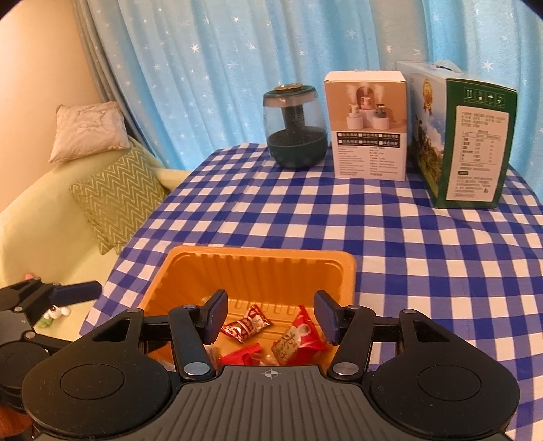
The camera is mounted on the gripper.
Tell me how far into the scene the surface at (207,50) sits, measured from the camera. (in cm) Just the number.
69.6
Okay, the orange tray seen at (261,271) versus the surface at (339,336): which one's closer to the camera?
surface at (339,336)
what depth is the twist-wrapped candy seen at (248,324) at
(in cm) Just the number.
25.7
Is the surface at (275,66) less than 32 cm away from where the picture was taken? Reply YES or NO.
NO
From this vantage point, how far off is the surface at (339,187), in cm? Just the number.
42.9
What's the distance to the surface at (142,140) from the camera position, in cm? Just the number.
121.7
